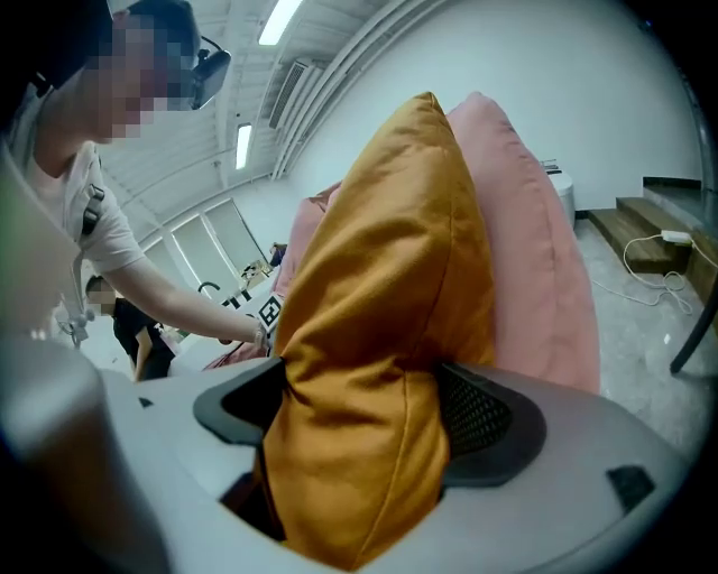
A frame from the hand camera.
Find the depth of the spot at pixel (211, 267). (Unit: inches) Around 123 in
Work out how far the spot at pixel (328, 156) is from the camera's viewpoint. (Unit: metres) Around 2.65 m
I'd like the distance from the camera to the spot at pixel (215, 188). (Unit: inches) Around 109 in
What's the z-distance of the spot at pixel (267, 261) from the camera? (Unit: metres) Around 3.85 m
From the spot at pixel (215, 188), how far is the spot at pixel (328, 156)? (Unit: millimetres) Around 2594 mm
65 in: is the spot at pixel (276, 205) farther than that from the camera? Yes
